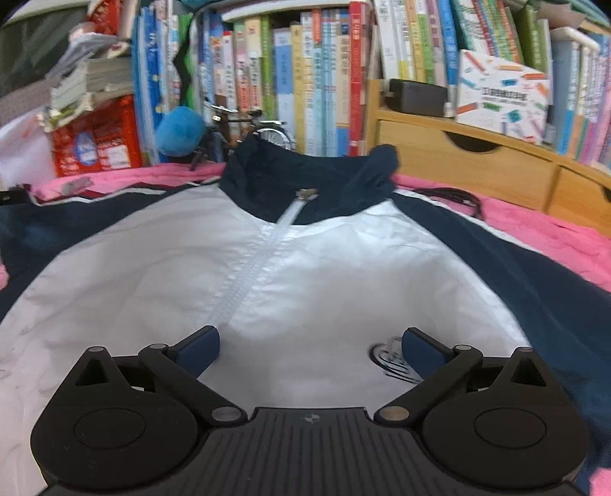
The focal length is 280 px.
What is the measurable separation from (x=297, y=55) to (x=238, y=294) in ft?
1.070

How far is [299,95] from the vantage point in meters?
0.341

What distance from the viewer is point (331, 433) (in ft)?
0.166

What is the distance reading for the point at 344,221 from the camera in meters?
0.223

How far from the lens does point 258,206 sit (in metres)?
0.254

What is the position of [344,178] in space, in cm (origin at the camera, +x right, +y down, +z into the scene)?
(3.0, -8.0, 25.7)

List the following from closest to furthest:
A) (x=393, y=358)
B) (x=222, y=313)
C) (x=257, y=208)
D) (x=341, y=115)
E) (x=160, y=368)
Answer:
(x=160, y=368)
(x=393, y=358)
(x=222, y=313)
(x=257, y=208)
(x=341, y=115)

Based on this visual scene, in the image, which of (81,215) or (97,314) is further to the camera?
(81,215)

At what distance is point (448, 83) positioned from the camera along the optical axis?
286mm

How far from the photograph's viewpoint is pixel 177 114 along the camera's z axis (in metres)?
0.324

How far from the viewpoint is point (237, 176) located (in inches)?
10.88

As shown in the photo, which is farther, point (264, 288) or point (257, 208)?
point (257, 208)

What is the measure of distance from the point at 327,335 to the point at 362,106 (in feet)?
0.889

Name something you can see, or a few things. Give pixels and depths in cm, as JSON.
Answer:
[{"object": "drawers", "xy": [470, 168], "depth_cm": 28.2}, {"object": "plush", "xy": [180, 132], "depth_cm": 32.9}, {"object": "pink cloth", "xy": [554, 233], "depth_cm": 24.0}, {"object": "jacket", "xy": [313, 267], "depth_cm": 19.0}, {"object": "box", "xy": [96, 141], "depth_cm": 39.2}, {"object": "small dark striped logo", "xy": [390, 361], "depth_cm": 13.3}]

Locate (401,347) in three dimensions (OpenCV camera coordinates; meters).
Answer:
(0.044, 0.040, 0.131)

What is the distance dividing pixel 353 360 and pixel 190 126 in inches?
14.18

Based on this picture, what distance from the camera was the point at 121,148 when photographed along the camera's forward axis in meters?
0.386

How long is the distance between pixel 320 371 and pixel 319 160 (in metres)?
0.225
